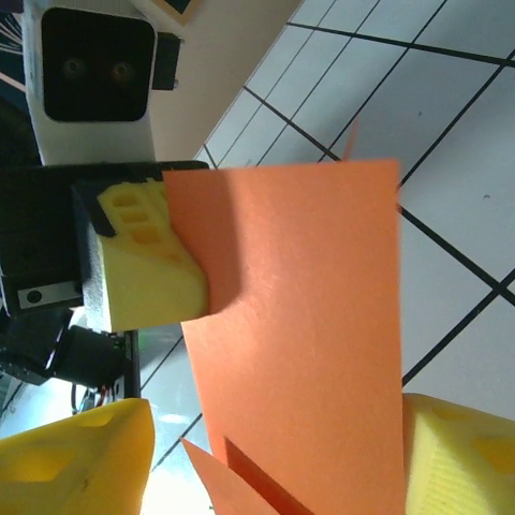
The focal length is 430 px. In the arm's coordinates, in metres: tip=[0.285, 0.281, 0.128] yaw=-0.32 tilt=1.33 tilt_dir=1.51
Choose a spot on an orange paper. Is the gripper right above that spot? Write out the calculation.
Orange paper: at (295, 354)
Going straight down, the gripper lands at: (312, 434)
Offset right in the picture ≈ 0.007 m, ignoring height (the point only appears left of the landing spot because of the viewpoint)
Offset up in the picture ≈ 0.014 m
Picture right, in the arm's axes = (cos(yaw), sin(yaw)) = (cos(-0.32), sin(-0.32)) = (0.949, -0.315)
Picture up, in the arm's axes = (-sin(yaw), cos(yaw)) = (0.315, 0.949)
Move = offset right × picture right + offset up × picture up = 0.007 × (0.949, -0.315) + 0.014 × (0.315, 0.949) = (0.011, 0.011) m
Target = tip + move = (0.285, 0.281) + (0.011, 0.011) = (0.296, 0.292) m
Distance to move = √(0.011² + 0.011²) = 0.016 m
Lined up (within 0.02 m)? 0.016 < 0.02, so yes
